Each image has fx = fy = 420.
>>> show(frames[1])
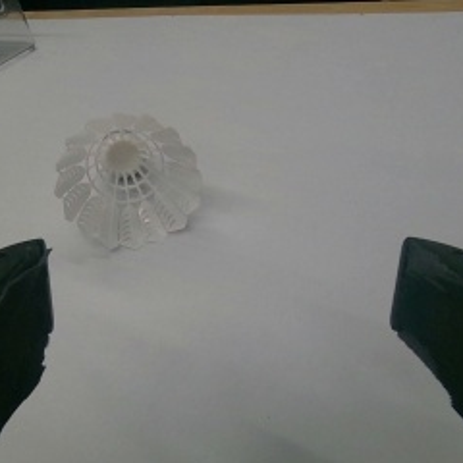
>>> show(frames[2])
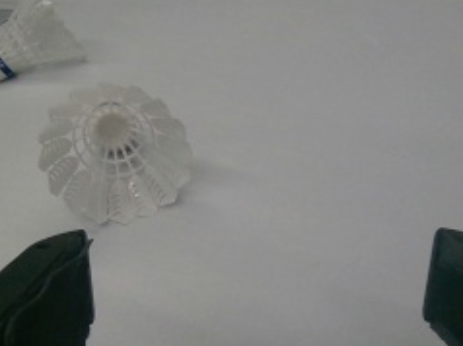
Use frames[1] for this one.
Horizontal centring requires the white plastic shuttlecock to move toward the right.
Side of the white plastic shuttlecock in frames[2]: left.
